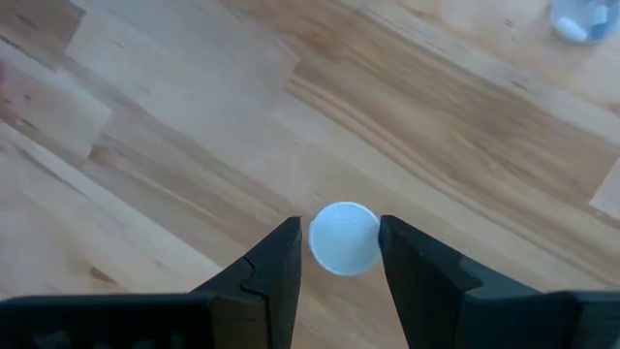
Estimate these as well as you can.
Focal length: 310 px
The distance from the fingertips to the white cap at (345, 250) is 9 mm.
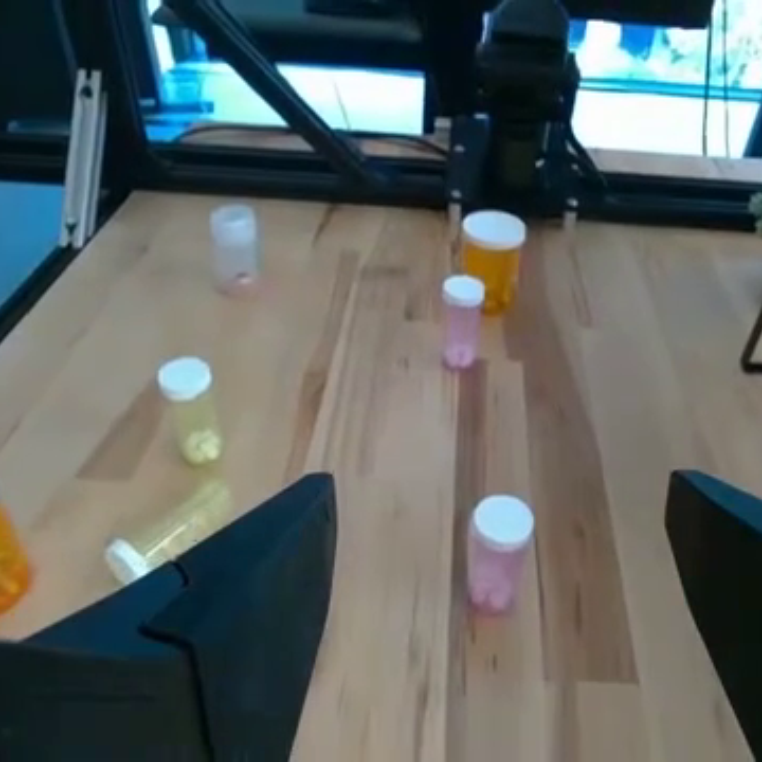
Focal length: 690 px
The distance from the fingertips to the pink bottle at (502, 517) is 197 mm.
